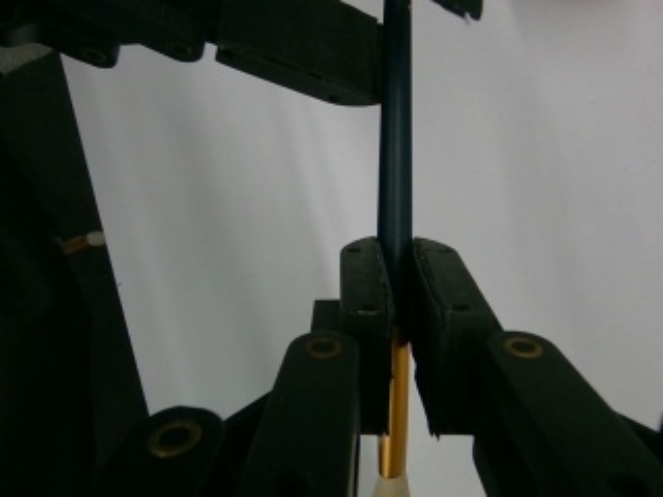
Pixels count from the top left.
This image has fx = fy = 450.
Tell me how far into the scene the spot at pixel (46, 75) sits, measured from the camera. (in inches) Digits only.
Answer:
13.5
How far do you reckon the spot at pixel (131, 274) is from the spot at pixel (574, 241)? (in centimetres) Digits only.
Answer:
24.5
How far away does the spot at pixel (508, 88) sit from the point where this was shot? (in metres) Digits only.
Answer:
0.246
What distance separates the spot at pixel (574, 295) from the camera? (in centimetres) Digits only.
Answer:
24.0
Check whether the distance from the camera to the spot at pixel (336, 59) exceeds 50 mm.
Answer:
Yes
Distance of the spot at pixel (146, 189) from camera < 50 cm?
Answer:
Yes
